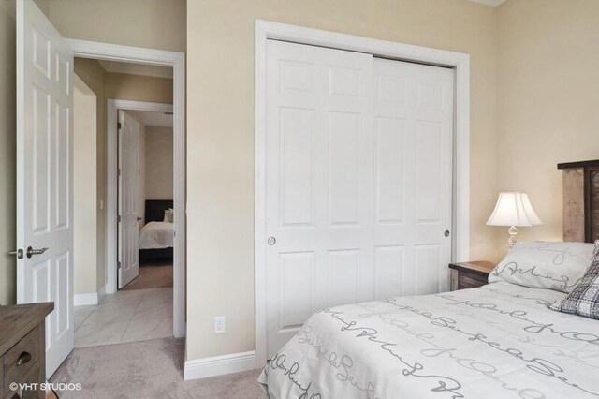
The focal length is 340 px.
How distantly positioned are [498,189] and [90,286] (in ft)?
14.1

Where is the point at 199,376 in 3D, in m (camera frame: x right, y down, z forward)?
(-0.65, 1.15, 2.22)

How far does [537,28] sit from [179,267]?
340 cm

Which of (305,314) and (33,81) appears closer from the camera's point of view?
(33,81)

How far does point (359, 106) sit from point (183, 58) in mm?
1457

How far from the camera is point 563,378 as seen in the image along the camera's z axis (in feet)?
3.02

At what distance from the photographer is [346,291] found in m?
2.61

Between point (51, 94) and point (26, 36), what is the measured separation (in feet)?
1.35

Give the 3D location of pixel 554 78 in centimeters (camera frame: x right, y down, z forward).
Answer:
(188, -89, 253)

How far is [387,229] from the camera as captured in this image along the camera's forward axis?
2730 millimetres

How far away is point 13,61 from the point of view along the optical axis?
204 centimetres

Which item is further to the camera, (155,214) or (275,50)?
(155,214)

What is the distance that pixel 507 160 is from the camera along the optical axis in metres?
2.91

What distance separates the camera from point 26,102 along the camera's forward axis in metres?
1.88

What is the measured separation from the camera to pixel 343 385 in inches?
44.2

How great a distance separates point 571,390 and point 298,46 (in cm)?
236

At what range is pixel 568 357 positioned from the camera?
41.8 inches

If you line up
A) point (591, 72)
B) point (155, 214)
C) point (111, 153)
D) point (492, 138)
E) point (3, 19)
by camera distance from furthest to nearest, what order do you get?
point (155, 214) > point (111, 153) > point (492, 138) > point (591, 72) > point (3, 19)

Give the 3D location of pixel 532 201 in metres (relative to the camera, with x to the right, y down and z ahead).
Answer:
(1.83, 0.02, 2.69)

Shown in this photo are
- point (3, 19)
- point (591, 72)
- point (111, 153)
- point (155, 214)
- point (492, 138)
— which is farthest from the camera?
point (155, 214)

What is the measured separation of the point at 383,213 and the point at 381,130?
651mm

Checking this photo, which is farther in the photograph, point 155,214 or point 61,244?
point 155,214

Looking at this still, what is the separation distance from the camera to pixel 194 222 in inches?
87.4
